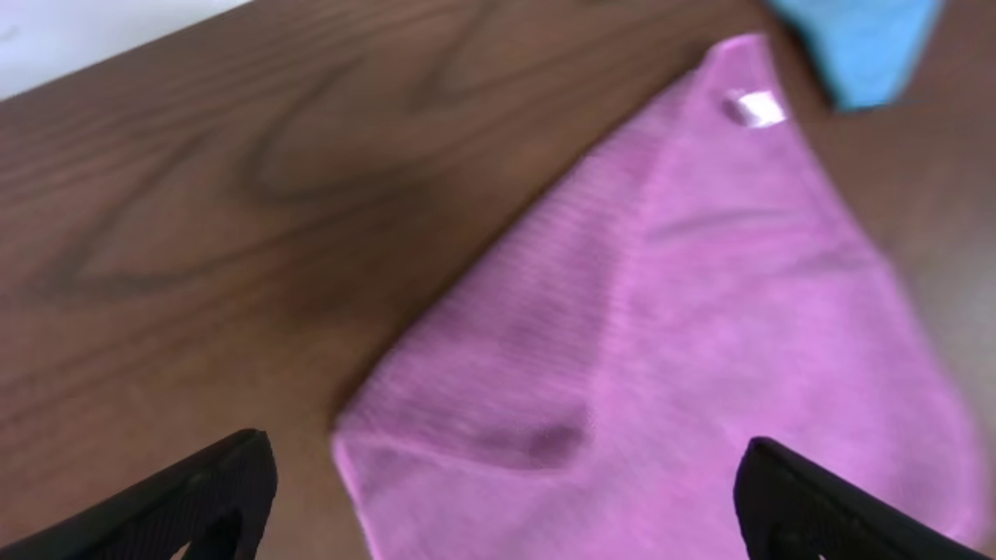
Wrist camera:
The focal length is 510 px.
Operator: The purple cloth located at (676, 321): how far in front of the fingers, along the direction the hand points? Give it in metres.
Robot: 0.156 m.
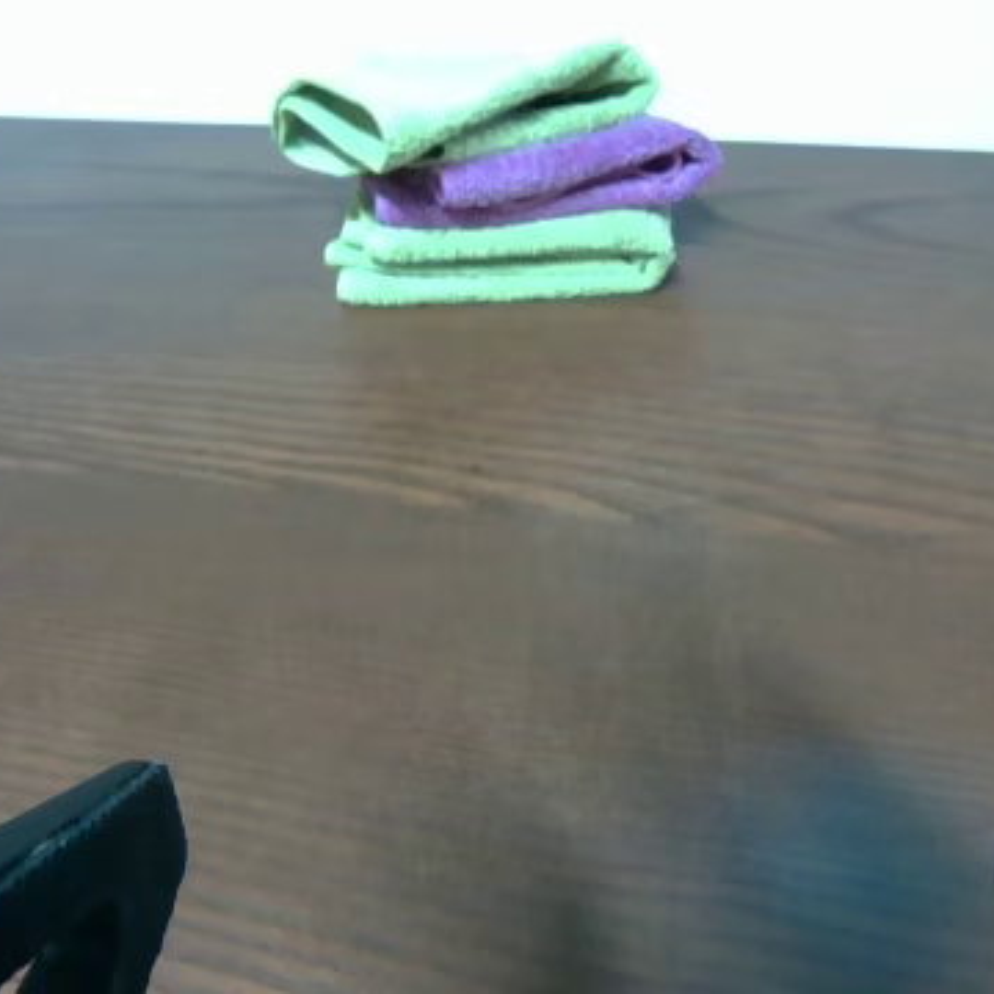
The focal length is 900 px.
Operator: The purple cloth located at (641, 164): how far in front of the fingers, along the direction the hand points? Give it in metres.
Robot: 0.374 m.
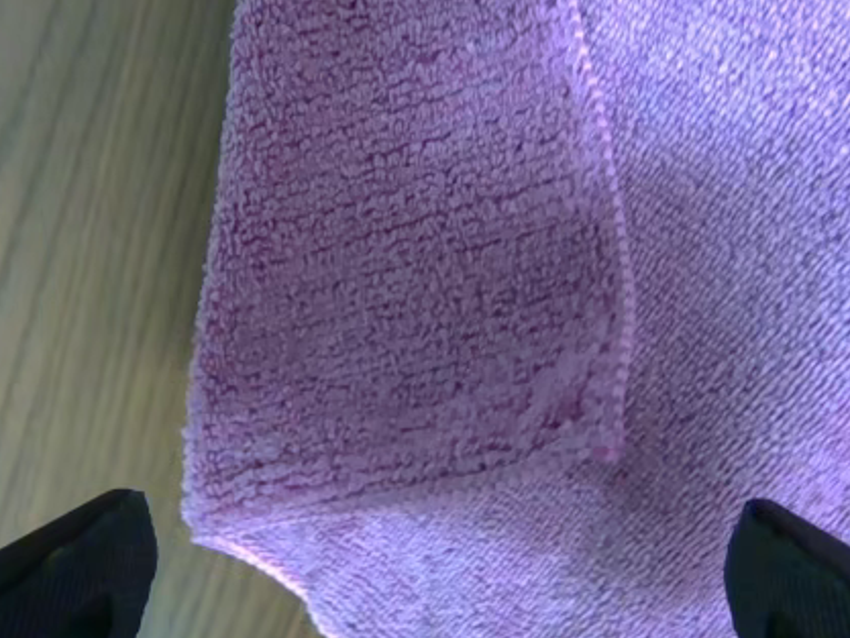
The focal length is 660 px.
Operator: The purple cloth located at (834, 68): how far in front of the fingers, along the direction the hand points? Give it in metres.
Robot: 0.038 m.
